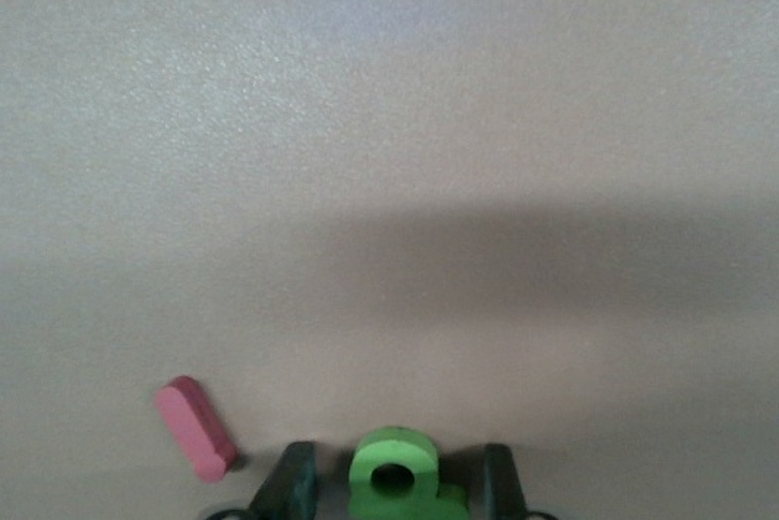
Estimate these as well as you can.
1. Quick question, how long is the pink bar?
a. 3 cm
b. 6 cm
c. 1 cm
d. 11 cm
a.
